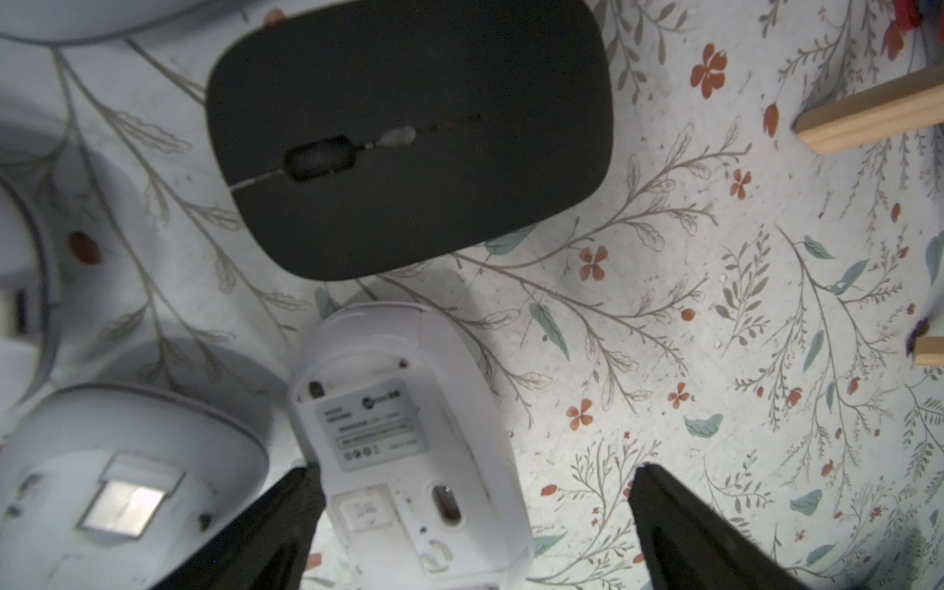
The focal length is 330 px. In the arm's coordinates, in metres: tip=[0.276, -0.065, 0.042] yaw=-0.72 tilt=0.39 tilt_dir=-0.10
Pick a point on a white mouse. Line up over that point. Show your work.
White mouse: pixel (403, 439)
Going straight down, the gripper lands at: (471, 481)
Error right in the image ≈ -0.018 m
Error up in the image ≈ 0.016 m
Image right, in the arm's axes = (cos(yaw), sin(yaw)) = (cos(-0.72), sin(-0.72)) = (0.752, -0.659)
Image up, in the arm's axes = (-sin(yaw), cos(yaw)) = (0.659, 0.752)
Move = error right * image right + error up * image up = -0.018 * (0.752, -0.659) + 0.016 * (0.659, 0.752) = (-0.003, 0.024) m
Goal = tip + move = (0.276, -0.065) + (-0.003, 0.024) = (0.273, -0.041) m
Distance to move = sqrt((-0.003)^2 + 0.024^2) = 0.024 m
Lined up already (within 0.02 m)? 0.024 >= 0.02, so no
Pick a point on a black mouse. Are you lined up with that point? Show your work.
Black mouse: pixel (408, 138)
Going straight down, the gripper lands at: (471, 481)
Error right in the image ≈ -0.013 m
Error up in the image ≈ 0.087 m
Image right, in the arm's axes = (cos(yaw), sin(yaw)) = (cos(-0.72), sin(-0.72)) = (0.752, -0.659)
Image up, in the arm's axes = (-sin(yaw), cos(yaw)) = (0.659, 0.752)
Move = error right * image right + error up * image up = -0.013 * (0.752, -0.659) + 0.087 * (0.659, 0.752) = (0.048, 0.074) m
Goal = tip + move = (0.276, -0.065) + (0.048, 0.074) = (0.324, 0.009) m
Distance to move = sqrt(0.048^2 + 0.074^2) = 0.088 m
Lined up (within 0.02 m)? 0.088 >= 0.02, so no
